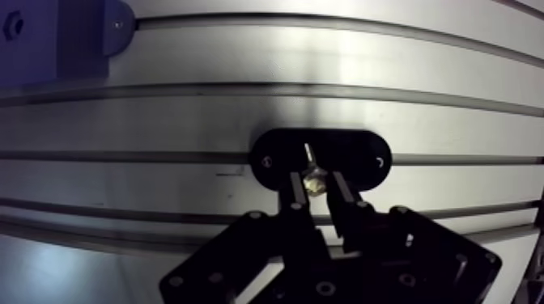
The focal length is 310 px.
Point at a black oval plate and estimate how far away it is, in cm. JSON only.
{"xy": [361, 155], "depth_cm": 21.3}
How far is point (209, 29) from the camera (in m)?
0.20
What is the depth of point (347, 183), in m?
0.16
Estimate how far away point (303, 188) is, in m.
0.16
